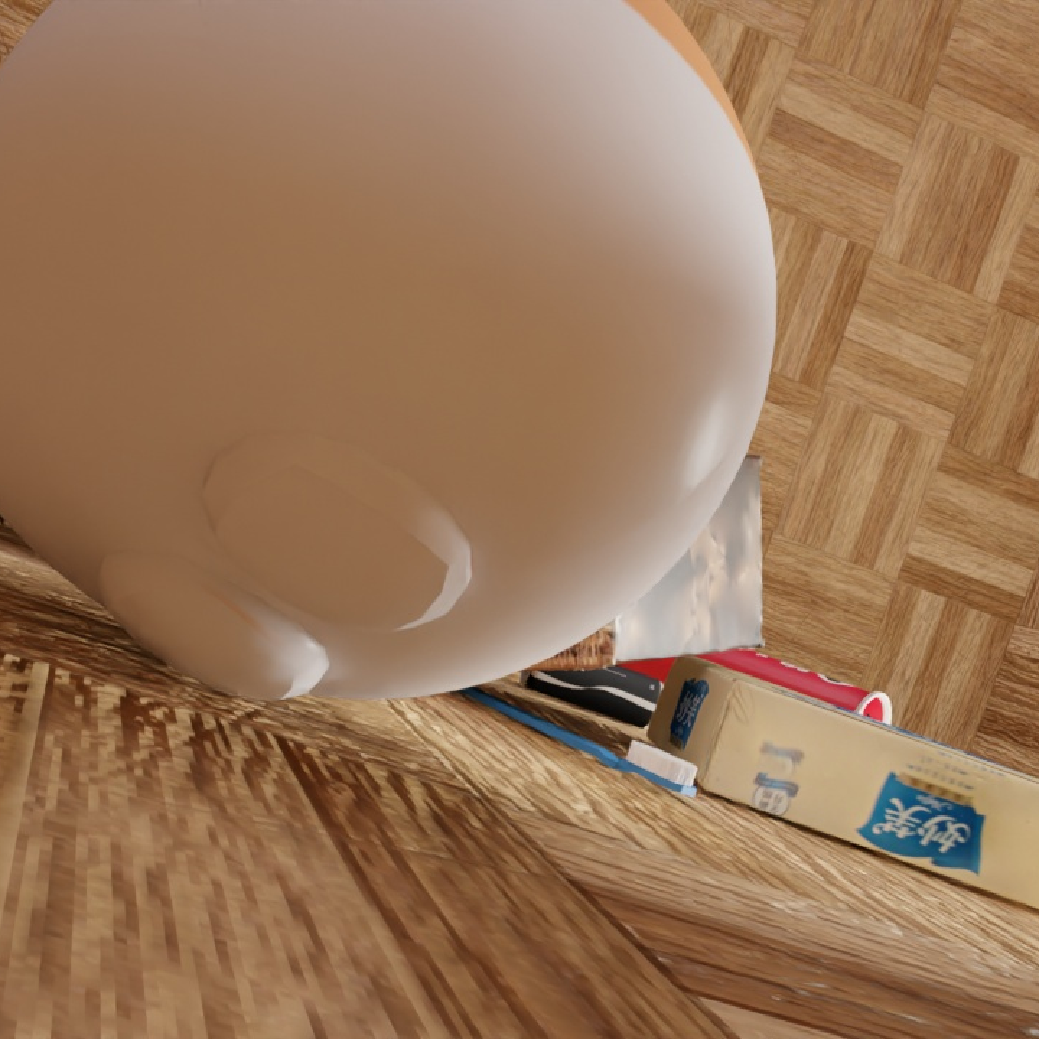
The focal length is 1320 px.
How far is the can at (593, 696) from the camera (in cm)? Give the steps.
Endpoints: (530, 672), (652, 716)
Physical size ~ 7.8 cm
Size in the image = sqrt((652 - 530)**2 + (716 - 672)**2) = 130 px
Distance from the camera = focal length * physical size / size in the image = 1320 * 7.8 / 130 = 79.2 cm
